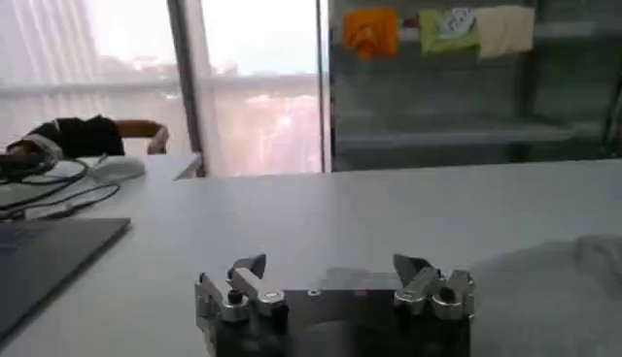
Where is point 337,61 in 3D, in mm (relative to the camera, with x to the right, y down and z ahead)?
(114, -537, 1420)

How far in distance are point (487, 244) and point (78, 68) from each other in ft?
6.71

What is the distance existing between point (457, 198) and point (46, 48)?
6.839 ft

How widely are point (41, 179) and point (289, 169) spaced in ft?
4.07

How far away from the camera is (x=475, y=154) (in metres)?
1.55

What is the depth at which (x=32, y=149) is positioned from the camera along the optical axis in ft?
4.23

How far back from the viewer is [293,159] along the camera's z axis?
1.79m

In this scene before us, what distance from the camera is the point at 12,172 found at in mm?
646

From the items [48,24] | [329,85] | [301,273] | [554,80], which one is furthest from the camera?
[48,24]

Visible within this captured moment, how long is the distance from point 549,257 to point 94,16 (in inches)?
80.58

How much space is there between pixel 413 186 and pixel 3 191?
74.2 centimetres

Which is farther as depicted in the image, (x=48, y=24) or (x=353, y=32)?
(x=48, y=24)

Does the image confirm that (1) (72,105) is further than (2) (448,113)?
Yes

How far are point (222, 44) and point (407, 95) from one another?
3.128 ft

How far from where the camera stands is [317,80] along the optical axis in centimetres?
163.4

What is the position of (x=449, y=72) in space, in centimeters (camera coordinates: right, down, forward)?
(62.6, -50.3, 145.3)

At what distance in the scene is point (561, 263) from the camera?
0.33 meters

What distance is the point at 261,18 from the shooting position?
156.5cm

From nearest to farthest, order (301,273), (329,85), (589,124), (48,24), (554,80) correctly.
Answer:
(301,273)
(329,85)
(589,124)
(554,80)
(48,24)

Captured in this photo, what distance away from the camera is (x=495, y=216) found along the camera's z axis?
0.44 metres

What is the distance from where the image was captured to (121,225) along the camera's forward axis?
429mm

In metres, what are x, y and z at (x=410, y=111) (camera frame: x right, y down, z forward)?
(0.464, -0.337, 1.507)

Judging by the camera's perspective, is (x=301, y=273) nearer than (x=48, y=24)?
Yes
